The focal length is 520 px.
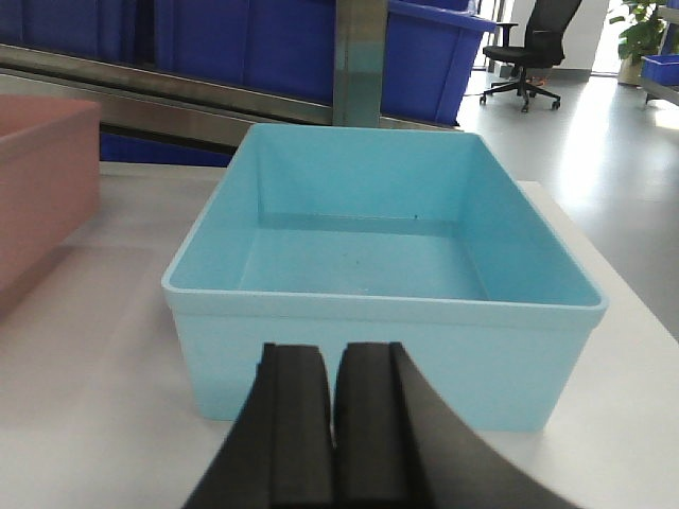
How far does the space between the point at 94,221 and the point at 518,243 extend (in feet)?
1.39

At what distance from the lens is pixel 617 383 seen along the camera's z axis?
37.6cm

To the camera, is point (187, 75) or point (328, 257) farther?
point (187, 75)

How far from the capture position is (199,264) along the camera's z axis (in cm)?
34.8

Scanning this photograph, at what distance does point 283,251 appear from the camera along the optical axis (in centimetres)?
51.8

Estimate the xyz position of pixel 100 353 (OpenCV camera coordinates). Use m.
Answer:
(-0.173, 0.085, 0.383)

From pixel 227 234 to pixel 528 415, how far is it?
0.836ft

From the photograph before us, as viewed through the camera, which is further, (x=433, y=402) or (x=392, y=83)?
(x=392, y=83)

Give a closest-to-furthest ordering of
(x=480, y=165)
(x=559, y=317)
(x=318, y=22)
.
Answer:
(x=559, y=317) → (x=480, y=165) → (x=318, y=22)

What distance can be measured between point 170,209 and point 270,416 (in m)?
0.53

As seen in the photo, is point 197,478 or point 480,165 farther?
point 480,165

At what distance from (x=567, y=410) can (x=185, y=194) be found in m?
0.46

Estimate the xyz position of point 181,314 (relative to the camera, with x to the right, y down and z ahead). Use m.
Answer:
(-0.088, 0.043, 0.294)

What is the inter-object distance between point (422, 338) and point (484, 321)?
3.5 cm

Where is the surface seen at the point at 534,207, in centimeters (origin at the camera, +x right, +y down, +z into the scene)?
(14.2, -2.1, 38.2)

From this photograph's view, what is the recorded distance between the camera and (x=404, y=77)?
0.73 meters

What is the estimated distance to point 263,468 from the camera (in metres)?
0.07

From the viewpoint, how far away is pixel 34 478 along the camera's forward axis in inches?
11.62

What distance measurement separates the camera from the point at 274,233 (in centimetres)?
54.6

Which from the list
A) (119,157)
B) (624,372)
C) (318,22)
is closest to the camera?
(624,372)

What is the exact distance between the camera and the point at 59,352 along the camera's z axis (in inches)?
15.05

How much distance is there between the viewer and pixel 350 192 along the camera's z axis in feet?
1.87

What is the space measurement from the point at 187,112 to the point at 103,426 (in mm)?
472
